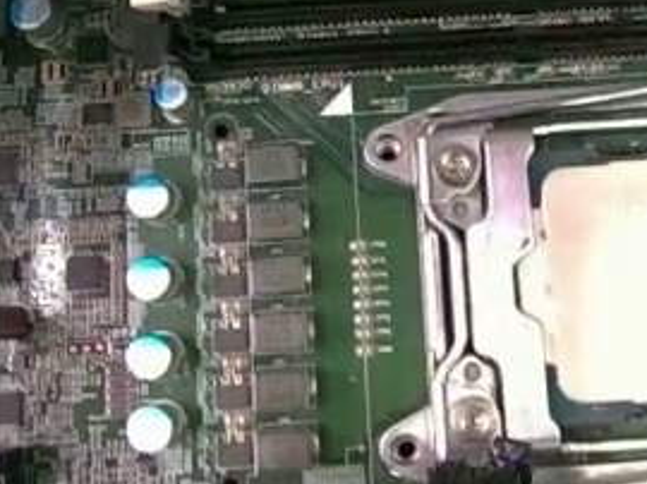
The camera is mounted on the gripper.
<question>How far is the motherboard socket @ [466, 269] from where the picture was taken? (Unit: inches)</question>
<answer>Around 7.0in</answer>
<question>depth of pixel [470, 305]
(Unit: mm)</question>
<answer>Around 177mm</answer>
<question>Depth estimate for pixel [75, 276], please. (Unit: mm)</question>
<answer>Around 188mm</answer>
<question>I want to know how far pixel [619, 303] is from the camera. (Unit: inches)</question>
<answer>Around 6.8in</answer>
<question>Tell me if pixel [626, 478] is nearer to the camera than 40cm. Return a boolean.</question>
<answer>True</answer>
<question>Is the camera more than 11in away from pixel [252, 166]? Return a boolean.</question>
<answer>False</answer>
